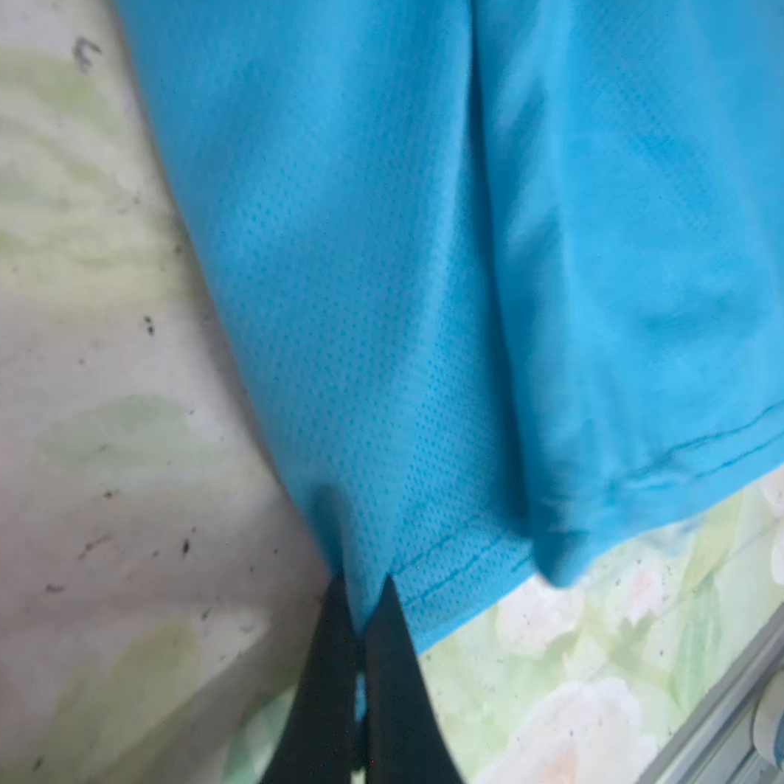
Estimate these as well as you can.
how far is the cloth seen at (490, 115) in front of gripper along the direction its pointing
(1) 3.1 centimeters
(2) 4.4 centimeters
1
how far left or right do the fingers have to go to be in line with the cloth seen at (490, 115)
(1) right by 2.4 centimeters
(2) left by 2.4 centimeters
1
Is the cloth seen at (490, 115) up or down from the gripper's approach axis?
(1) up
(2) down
1
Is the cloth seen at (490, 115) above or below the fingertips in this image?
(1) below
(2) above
2
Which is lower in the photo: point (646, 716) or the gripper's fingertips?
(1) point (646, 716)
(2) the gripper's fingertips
1
